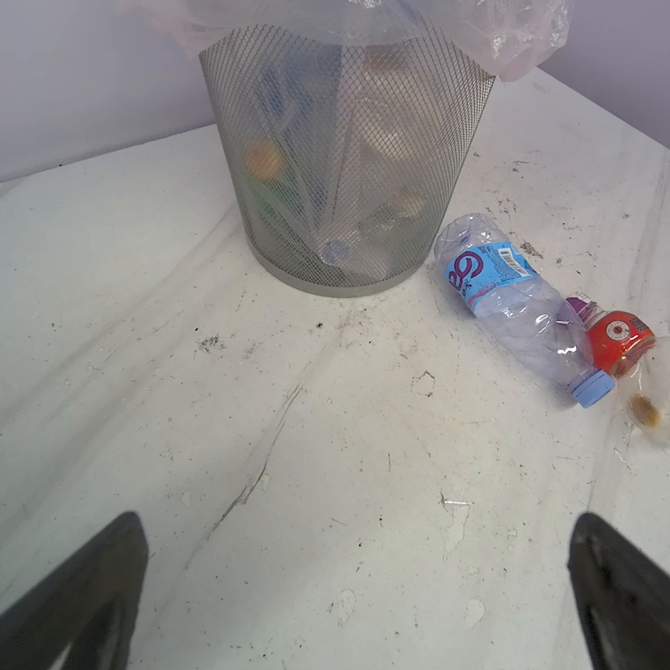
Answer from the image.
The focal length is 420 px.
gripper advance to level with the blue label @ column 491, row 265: 11.6 in
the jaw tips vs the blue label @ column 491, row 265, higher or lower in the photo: Lower
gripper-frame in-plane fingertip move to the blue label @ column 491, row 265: Right 4.8 in / down 2.3 in
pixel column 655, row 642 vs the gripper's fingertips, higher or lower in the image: Lower
